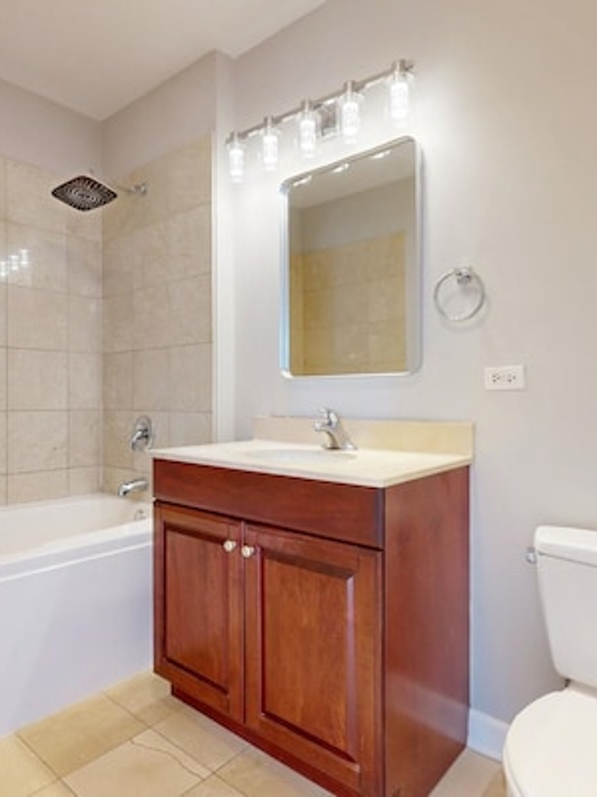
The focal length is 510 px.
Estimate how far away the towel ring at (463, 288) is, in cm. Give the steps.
Edge pixels: (459, 267), (459, 323)
Actual span ≈ 17.6 cm
Apparent span = 323 − 267 = 56 px
Distance = focal length × actual span / apparent span = 510 × 17.6 / 56 = 160.3 cm
